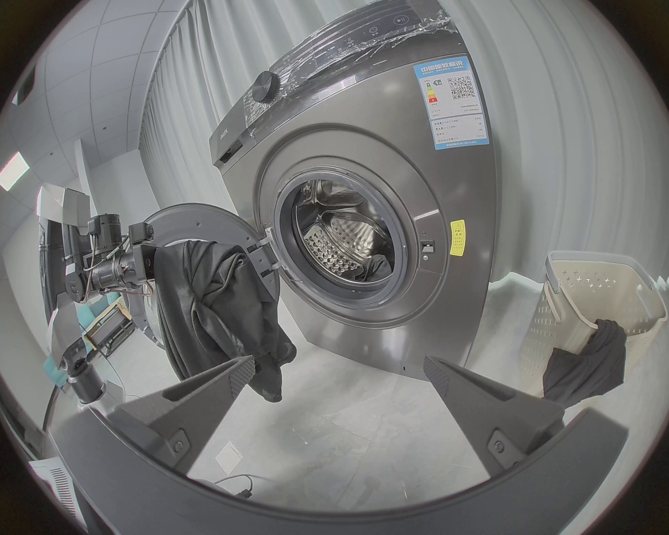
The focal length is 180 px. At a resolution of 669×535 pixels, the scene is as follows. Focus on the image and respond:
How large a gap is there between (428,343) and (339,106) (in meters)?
0.483

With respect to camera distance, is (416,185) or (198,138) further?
(198,138)

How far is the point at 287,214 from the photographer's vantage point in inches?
17.08

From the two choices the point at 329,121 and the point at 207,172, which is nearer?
the point at 329,121

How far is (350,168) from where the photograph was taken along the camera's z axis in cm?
26.5

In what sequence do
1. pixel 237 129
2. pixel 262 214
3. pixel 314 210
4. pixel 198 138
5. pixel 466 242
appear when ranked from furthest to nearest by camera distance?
pixel 198 138, pixel 314 210, pixel 262 214, pixel 237 129, pixel 466 242

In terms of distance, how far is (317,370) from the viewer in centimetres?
64.1

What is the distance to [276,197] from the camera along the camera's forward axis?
1.239 feet

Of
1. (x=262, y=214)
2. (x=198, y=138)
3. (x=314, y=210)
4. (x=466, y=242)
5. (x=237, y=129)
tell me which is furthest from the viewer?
(x=198, y=138)

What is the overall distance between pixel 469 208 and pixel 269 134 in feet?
1.163

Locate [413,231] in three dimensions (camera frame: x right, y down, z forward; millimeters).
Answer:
(124, -56, 269)

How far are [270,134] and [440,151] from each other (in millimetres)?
291

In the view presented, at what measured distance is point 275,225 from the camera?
1.410 ft

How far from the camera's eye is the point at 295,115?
238 millimetres

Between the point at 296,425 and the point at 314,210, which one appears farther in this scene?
the point at 314,210

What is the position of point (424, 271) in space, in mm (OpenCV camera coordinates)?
(155, 7, 293)

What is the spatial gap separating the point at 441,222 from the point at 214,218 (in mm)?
470

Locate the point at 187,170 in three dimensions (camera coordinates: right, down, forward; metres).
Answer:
(-1.522, -1.005, 1.411)

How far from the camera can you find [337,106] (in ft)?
0.671

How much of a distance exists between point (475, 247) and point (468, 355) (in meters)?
0.271

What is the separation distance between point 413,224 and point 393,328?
253 millimetres

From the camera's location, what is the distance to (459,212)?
8.19 inches

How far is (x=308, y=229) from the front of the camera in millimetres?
691
